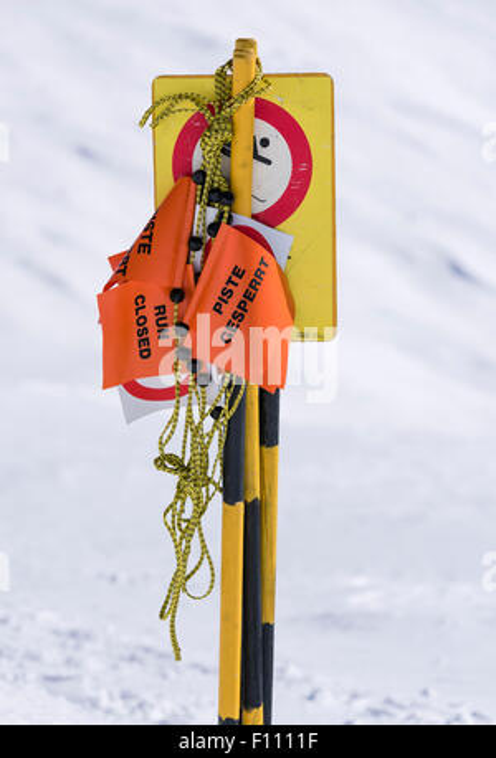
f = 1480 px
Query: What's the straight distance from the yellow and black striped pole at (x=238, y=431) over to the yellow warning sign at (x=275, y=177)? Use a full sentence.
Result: The yellow and black striped pole at (x=238, y=431) and the yellow warning sign at (x=275, y=177) are 0.52 m apart.
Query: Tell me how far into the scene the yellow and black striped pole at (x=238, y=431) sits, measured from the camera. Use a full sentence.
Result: In camera coordinates, the yellow and black striped pole at (x=238, y=431) has a depth of 3.01 m.
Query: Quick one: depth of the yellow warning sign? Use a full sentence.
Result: The depth of the yellow warning sign is 3.01 m.
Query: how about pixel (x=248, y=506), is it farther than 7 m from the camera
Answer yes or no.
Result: no
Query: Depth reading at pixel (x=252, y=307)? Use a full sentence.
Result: The camera sees pixel (x=252, y=307) at a depth of 2.94 m.
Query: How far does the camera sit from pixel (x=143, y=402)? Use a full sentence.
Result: Measured from the camera, pixel (x=143, y=402) is 3.07 m away.
